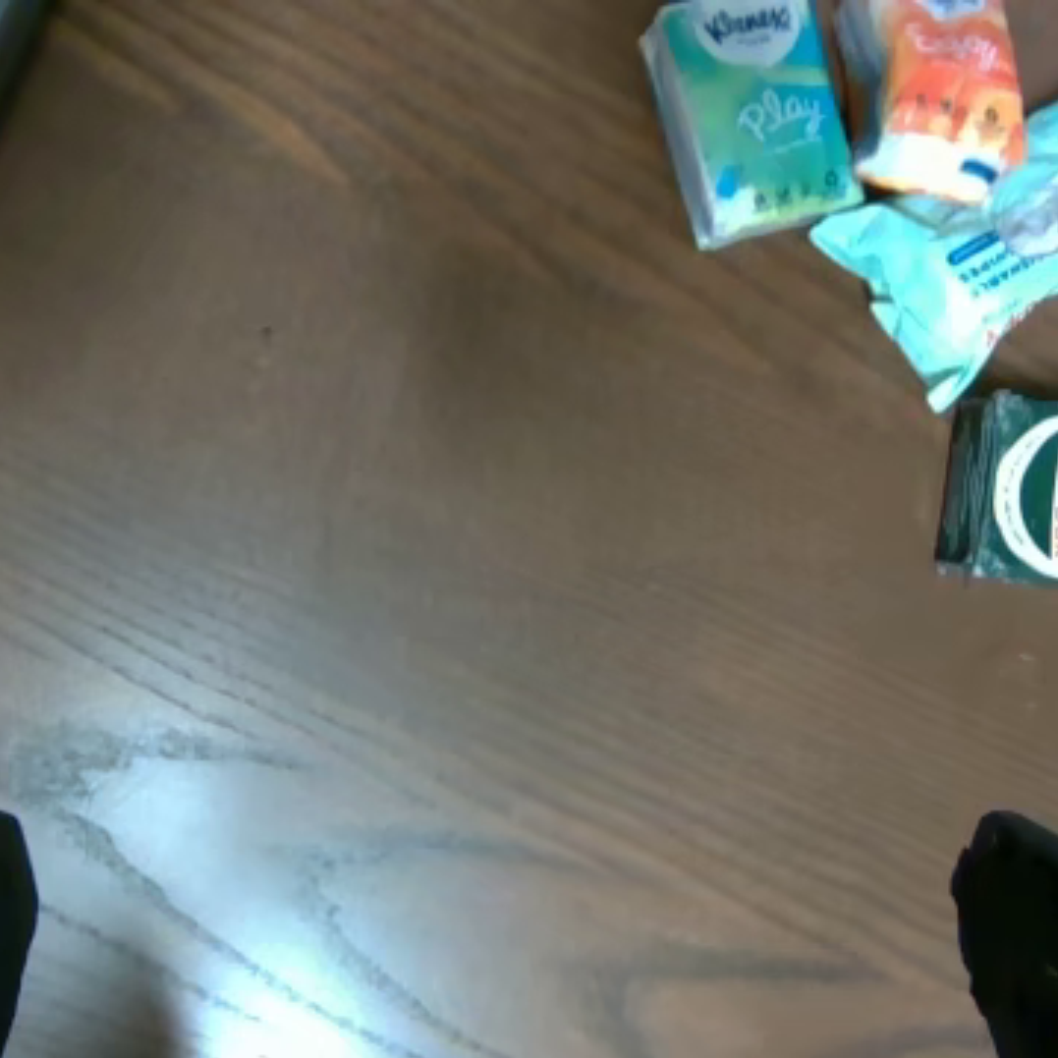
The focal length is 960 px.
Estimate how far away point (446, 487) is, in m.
0.32
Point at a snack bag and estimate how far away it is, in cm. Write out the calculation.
Position in the image: (929, 54)
Opposite edges: (870, 107), (1019, 87)
Size in the image = √((1019 − 870)² + (107 − 87)²) = 150 px
Physical size ≈ 4.7 cm
Distance = focal length × physical size ÷ size in the image = 960 × 4.7 ÷ 150 = 30.1 cm
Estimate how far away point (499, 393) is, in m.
0.32
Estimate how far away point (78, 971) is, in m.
0.31
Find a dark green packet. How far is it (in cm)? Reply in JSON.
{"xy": [1053, 458], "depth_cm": 32.2}
